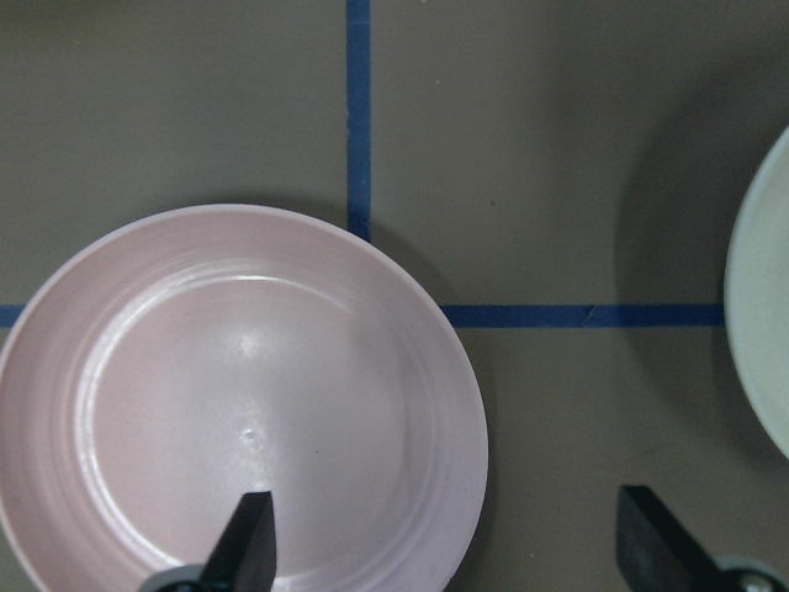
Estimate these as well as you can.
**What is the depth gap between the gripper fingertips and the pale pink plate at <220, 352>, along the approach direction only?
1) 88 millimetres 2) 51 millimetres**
1

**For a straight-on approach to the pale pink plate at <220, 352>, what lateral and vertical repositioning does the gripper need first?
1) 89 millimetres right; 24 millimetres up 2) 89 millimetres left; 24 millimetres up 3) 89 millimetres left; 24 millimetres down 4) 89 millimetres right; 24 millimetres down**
2

